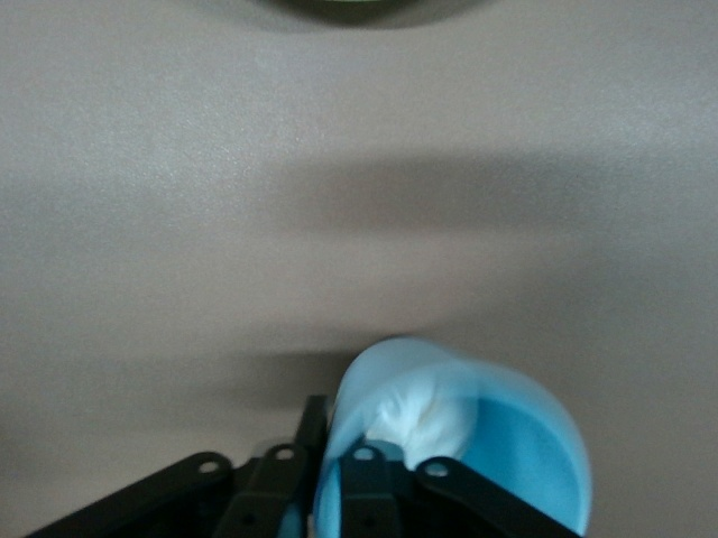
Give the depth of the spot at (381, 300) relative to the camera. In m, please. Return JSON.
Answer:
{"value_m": 0.188}
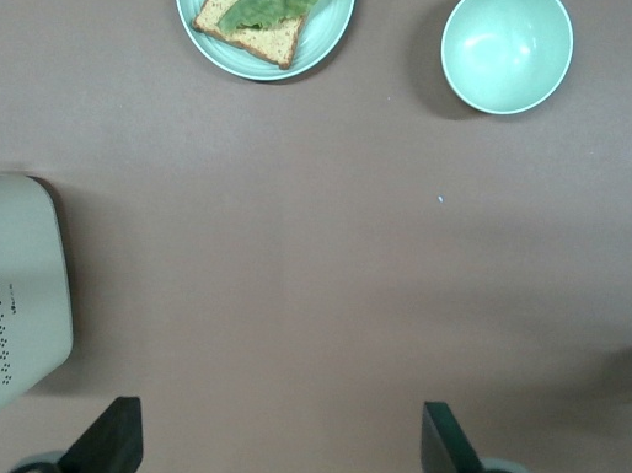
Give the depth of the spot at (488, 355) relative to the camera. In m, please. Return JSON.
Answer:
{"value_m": 0.601}
